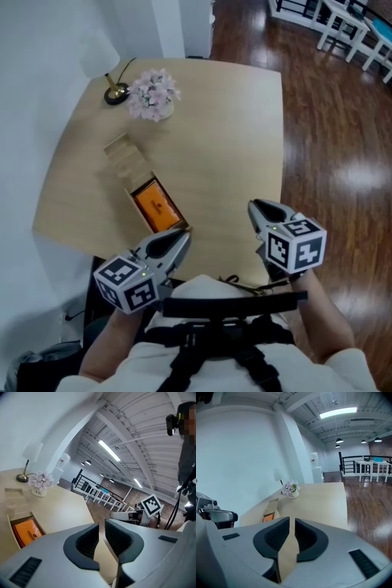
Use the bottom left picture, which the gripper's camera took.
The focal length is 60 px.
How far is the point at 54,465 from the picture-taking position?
119.7 cm

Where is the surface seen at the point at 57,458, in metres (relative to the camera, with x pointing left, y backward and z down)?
(0.891, -1.129, -0.679)

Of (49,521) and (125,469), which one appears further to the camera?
(125,469)

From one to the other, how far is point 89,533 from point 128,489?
471.1 centimetres

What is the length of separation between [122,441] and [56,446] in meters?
1.796

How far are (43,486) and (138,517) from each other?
0.550m

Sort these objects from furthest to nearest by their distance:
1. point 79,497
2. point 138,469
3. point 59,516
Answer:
point 138,469 → point 79,497 → point 59,516

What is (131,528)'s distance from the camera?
0.221ft

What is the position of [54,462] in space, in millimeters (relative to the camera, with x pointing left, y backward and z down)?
(927, -1100, -575)

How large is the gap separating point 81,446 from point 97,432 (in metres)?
2.106

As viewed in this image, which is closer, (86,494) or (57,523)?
(57,523)

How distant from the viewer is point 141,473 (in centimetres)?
299.4

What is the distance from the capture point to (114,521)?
94 millimetres

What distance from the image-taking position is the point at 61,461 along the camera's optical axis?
147.6 centimetres

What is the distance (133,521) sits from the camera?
0.634 ft

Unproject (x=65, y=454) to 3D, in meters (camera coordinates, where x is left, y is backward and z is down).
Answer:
(0.887, -1.457, -0.954)

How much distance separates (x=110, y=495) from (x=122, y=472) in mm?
1839

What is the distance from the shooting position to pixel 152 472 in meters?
2.319

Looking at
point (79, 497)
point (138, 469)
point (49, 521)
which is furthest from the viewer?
point (138, 469)

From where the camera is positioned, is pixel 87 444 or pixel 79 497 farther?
pixel 87 444

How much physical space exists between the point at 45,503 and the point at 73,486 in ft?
11.539

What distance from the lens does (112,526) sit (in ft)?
0.278

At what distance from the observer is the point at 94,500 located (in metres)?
3.418
